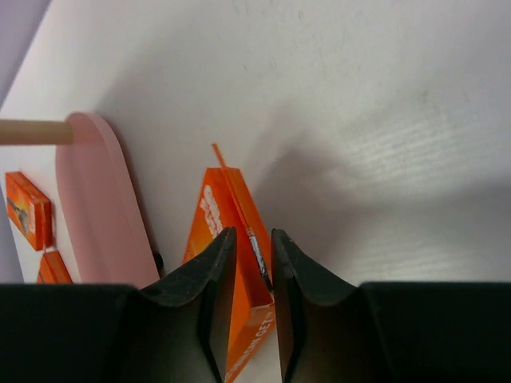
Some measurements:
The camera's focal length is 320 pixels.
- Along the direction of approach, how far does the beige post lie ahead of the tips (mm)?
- Approx. 194 mm
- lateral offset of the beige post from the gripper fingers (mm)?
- 263 mm to the left
